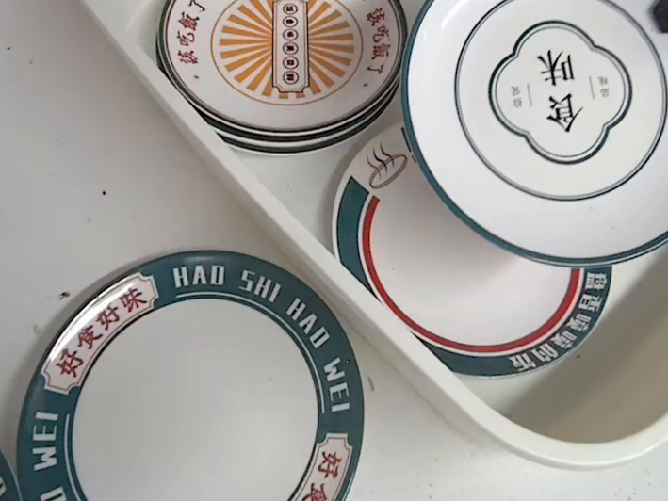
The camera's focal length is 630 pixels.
Is the camera more than 16 cm away from the green-ringed plate at <441, 288>?
(A) Yes
(B) No
A

Is the camera more than 20 cm away from pixel <64, 35>?
(A) Yes
(B) No
A

Is the camera more than 60 cm away from pixel <148, 135>?
(A) Yes
(B) No
B

